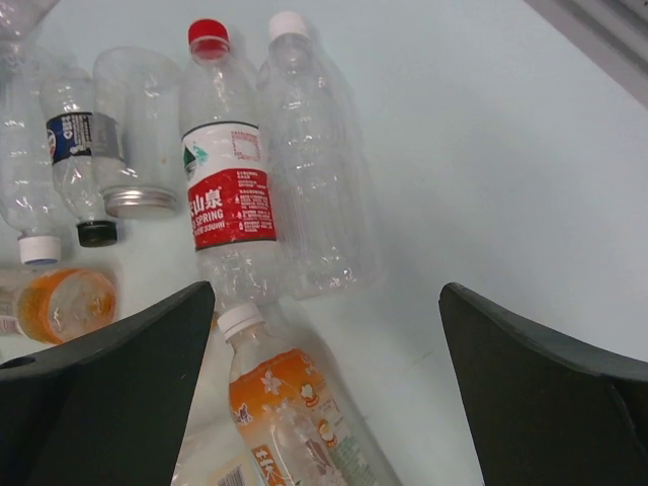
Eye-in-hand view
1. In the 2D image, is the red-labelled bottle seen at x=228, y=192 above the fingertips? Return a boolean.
true
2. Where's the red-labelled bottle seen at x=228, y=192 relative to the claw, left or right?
left
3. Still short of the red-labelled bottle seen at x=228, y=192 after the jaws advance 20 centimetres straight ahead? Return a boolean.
false
